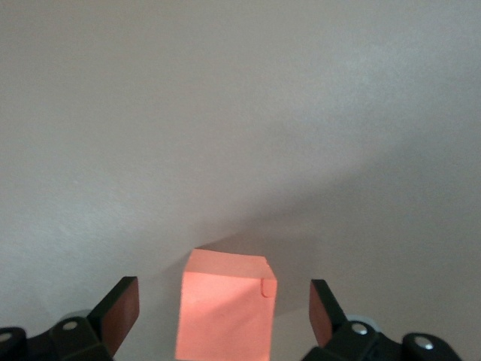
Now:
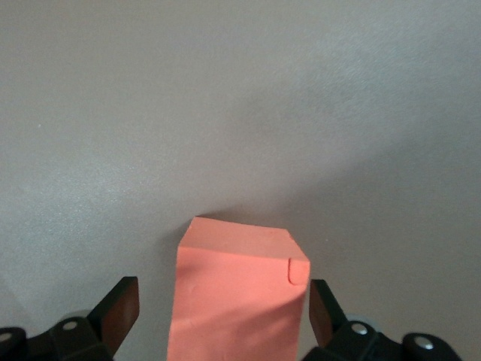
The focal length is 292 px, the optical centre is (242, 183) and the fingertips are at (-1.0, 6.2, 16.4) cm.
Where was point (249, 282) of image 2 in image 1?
[234, 296]
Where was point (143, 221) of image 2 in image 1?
[154, 252]
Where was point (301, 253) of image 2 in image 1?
[272, 274]
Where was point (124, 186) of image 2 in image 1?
[138, 224]
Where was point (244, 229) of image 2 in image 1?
[231, 257]
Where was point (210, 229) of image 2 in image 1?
[206, 257]
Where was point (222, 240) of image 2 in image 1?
[214, 266]
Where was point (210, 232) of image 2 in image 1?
[205, 260]
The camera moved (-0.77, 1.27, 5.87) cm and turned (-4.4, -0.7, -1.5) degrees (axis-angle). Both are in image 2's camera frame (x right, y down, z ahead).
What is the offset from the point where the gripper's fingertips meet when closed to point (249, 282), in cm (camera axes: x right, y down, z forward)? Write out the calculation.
Match in image 1: (234, 296)
Lens distortion: small
With the camera's turn undone = (234, 296) rotated by (4.4, 0.7, 1.5) degrees = (235, 271)
Shift in x = 235 - 249 = -14 px
Pixels from centre = 235 - 242 = -7 px
Depth = (focal length × move right - pixels from centre × move ahead) / shift = (292 × (-0.77) - (-7) × 5.87) / (-14) = (-224.84 - (-41.09)) / (-14) = -183.75 / (-14) = 13.1 cm
Right of the camera = (x - centre x) × depth / focal length = (249 - 242) × 13.1 / 292 = 0.3 cm
Down from the camera = (y - centre y) × depth / focal length = (282 - 183) × 13.1 / 292 = 4.4 cm
Offset = (right, down, depth) - fingertips = (0.3, 4.4, 13.1) - (-1.0, 6.2, 16.4) = (1.3, -1.8, -3.3) cm
Is that point where the fingertips would close? no
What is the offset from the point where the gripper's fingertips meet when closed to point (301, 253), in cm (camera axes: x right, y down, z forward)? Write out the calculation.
Match in image 1: (272, 274)
Lens distortion: small
With the camera's turn undone = (272, 274) rotated by (4.4, 0.7, 1.5) degrees = (273, 251)
Shift in x = 273 - 301 = -28 px
Pixels from centre = 273 - 242 = 31 px
Depth = (focal length × move right - pixels from centre × move ahead) / shift = (292 × (-0.77) - 31 × 5.87) / (-28) = (-224.84 - 181.97) / (-28) = -406.81 / (-28) = 14.5 cm
Right of the camera = (x - centre x) × depth / focal length = (301 - 242) × 14.5 / 292 = 2.9 cm
Down from the camera = (y - centre y) × depth / focal length = (253 - 183) × 14.5 / 292 = 3.5 cm
Offset = (right, down, depth) - fingertips = (2.9, 3.5, 14.5) - (-1.0, 6.2, 16.4) = (3.9, -2.7, -1.9) cm
Is that point where the fingertips would close? no
